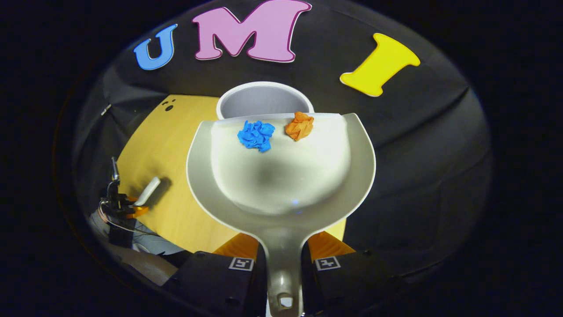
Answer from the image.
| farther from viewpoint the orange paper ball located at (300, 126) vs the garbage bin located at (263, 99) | the garbage bin |
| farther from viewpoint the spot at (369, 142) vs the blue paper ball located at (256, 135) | the blue paper ball located at (256, 135) |
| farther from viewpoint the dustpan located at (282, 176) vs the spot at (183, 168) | the spot at (183, 168) |
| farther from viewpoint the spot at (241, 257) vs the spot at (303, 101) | the spot at (303, 101) |
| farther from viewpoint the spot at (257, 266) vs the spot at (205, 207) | the spot at (205, 207) |
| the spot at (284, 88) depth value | 35.9 cm |
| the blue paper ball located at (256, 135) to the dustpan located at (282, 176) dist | 6.2 cm |
